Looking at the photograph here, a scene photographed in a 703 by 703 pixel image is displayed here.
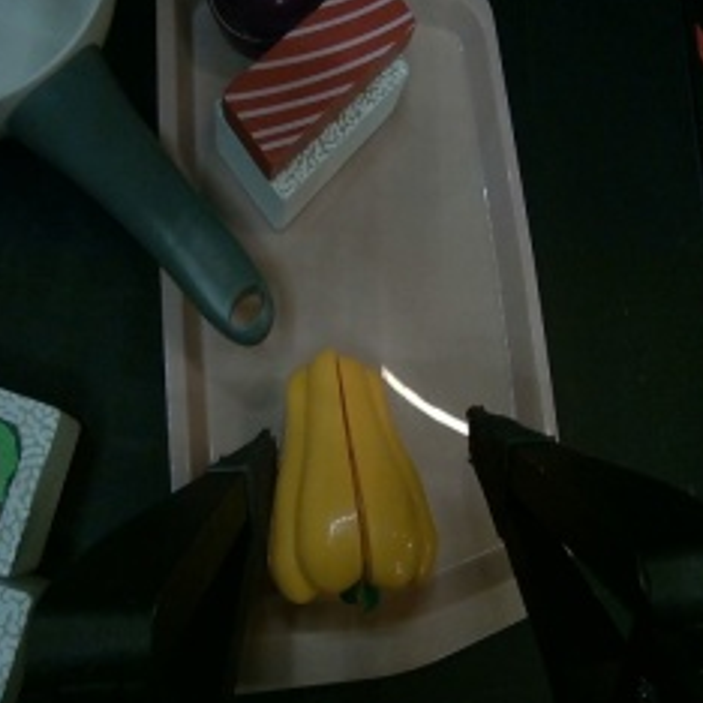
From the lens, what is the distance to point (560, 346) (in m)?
0.210

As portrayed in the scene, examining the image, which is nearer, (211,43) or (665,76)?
(211,43)

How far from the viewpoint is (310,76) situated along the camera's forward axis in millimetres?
165

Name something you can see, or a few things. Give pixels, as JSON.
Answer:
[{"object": "ribbed yellow-orange squash", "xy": [349, 479]}]

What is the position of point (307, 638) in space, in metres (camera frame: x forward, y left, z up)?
(0.156, 0.015, -0.072)

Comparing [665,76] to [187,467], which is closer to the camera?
[187,467]

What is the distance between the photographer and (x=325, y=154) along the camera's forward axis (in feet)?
0.572

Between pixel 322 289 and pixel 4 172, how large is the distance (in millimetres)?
114

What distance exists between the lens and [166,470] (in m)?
0.161

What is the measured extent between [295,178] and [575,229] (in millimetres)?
138

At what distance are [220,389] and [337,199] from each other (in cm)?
7.4

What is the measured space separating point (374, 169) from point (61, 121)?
4.41 inches

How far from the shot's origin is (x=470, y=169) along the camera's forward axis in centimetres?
21.2

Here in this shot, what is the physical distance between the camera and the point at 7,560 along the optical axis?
0.126m

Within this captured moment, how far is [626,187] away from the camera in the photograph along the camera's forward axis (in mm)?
236

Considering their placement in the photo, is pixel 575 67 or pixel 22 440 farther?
pixel 575 67

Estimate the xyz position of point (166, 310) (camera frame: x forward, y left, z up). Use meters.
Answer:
(0.159, 0.062, 0.010)

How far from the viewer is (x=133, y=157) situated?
0.149m
